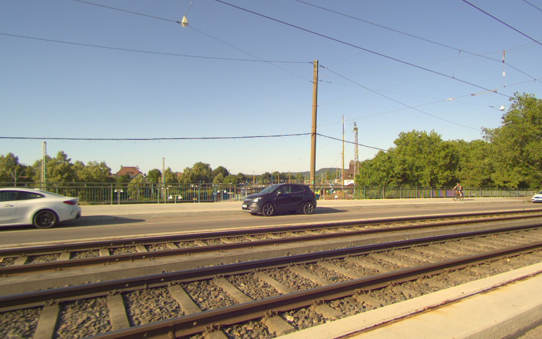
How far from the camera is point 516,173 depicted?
49.8m

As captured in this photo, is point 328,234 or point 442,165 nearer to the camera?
point 328,234

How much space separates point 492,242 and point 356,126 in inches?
1790

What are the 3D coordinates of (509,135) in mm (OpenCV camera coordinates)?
(38307, -5196, 49660)

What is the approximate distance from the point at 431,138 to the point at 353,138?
1473 inches

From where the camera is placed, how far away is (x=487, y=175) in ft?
164

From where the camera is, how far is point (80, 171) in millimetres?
79737

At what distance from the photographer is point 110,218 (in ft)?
43.6

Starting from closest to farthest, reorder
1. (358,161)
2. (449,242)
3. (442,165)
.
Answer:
1. (449,242)
2. (358,161)
3. (442,165)

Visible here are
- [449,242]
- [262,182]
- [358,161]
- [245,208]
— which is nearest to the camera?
[449,242]

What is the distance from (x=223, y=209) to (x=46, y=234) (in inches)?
332

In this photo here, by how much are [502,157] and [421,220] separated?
59.6 m

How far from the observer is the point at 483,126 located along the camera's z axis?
176 feet

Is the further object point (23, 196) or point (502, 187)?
point (502, 187)

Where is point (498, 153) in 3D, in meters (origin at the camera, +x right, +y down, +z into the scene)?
(39.51, -2.65, 53.58)

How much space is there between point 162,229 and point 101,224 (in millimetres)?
2940

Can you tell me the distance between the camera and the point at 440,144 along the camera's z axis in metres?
74.9

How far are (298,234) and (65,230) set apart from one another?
7.51 m

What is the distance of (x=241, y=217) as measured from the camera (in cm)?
1354

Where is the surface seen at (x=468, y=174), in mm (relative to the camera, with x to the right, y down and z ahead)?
(31788, 809, 49646)

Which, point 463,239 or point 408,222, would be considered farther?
point 408,222

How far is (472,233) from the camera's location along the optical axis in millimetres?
8289

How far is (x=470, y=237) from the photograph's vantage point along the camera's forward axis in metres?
8.01
